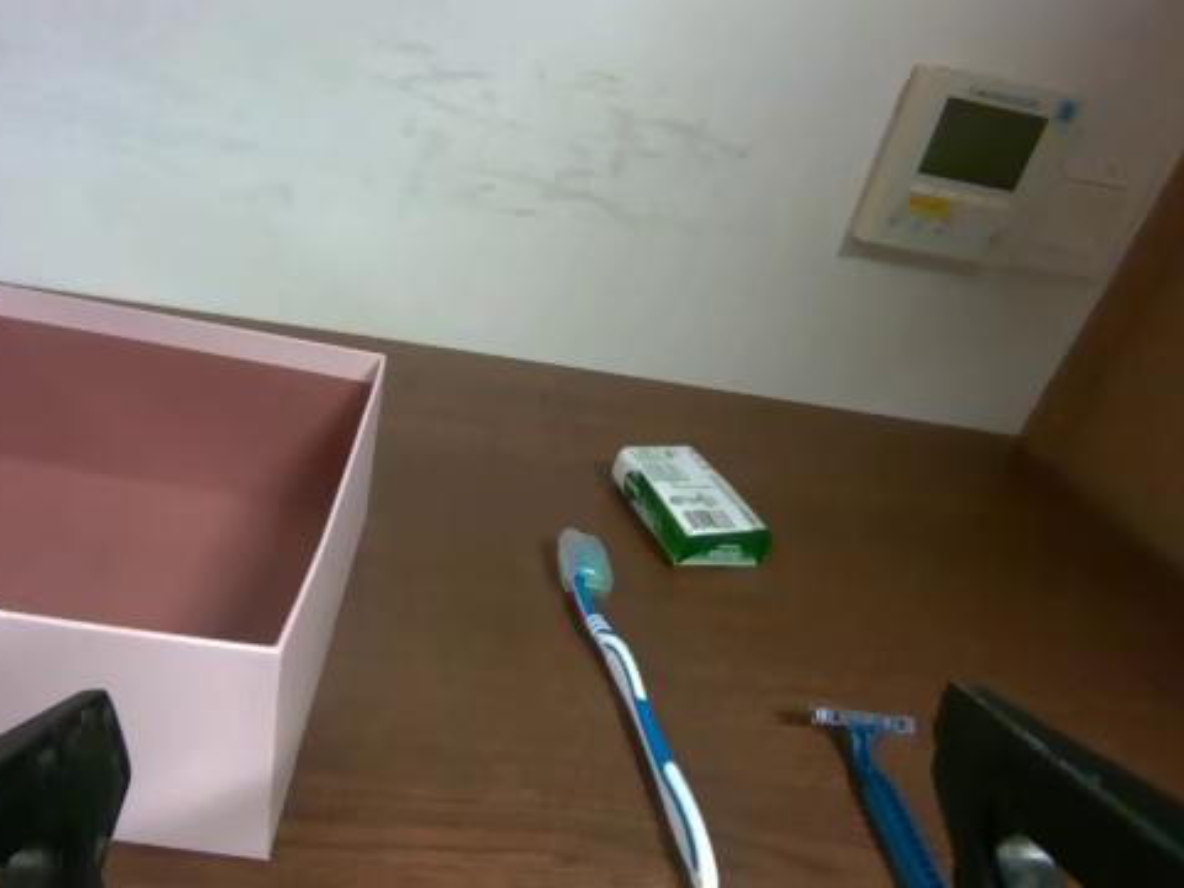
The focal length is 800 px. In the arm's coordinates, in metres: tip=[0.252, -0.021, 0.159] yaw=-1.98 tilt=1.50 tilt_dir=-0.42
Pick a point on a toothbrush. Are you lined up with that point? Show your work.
Toothbrush: at (583, 558)
Where the gripper would land if it went straight down: below the picture
Gap right in the picture ≈ 0.067 m
Gap up in the picture ≈ 0.253 m
Picture right, in the arm's axes = (cos(yaw), sin(yaw)) = (cos(-1.98), sin(-1.98)) = (-0.398, -0.917)
Picture up, in the arm's axes = (-sin(yaw), cos(yaw)) = (0.917, -0.398)
Move = gap right × picture right + gap up × picture up = 0.067 × (-0.398, -0.917) + 0.253 × (0.917, -0.398) = (0.205, -0.162) m
Goal = tip + move = (0.252, -0.021) + (0.205, -0.162) = (0.457, -0.183) m
Distance to move = √(0.205² + (-0.162)²) = 0.261 m
Lined up (within 0.02 m)? 0.261 ≥ 0.02, so no
